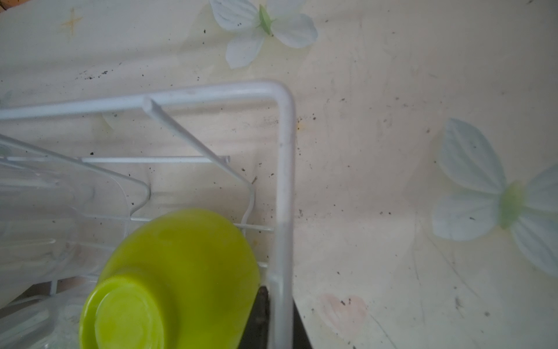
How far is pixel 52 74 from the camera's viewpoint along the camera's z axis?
244 millimetres

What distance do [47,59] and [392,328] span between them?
0.46 metres

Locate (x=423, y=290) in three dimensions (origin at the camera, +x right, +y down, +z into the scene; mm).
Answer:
(110, 72, 143)

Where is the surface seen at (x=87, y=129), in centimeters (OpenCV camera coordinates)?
(-21.4, -6.0, 22.5)

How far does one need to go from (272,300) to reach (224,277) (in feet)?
0.15

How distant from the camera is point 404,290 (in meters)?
0.15

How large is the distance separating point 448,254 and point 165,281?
0.18m

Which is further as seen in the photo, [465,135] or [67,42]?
[67,42]

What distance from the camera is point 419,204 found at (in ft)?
0.48

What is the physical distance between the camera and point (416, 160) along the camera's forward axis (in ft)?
0.49

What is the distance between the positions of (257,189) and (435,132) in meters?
0.15

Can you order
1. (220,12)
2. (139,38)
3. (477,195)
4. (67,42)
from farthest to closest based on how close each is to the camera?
(67,42), (139,38), (220,12), (477,195)

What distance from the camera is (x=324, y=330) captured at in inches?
6.11

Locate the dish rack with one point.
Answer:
(284, 181)

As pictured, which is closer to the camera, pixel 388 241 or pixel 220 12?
pixel 388 241

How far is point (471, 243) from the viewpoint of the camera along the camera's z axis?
0.14 metres

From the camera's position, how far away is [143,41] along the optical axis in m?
0.22

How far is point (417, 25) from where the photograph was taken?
0.516 ft
